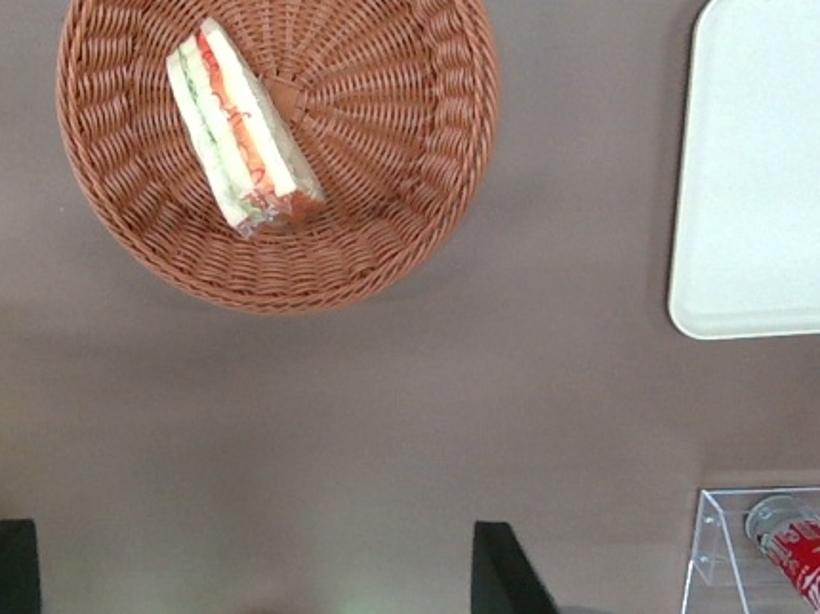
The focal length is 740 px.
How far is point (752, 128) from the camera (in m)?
0.539
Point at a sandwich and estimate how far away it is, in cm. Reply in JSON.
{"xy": [241, 132], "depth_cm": 45.6}
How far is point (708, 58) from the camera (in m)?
0.522
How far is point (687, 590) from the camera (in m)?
0.683
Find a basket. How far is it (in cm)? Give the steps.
Position in the image: (388, 60)
Endpoints: (58, 85), (496, 85)
Apparent size = 496 - 58 = 438 px
Physical size ≈ 29.0 cm
Distance from the camera = focal length · physical size / apparent size = 740 · 29.0 / 438 = 49.0 cm
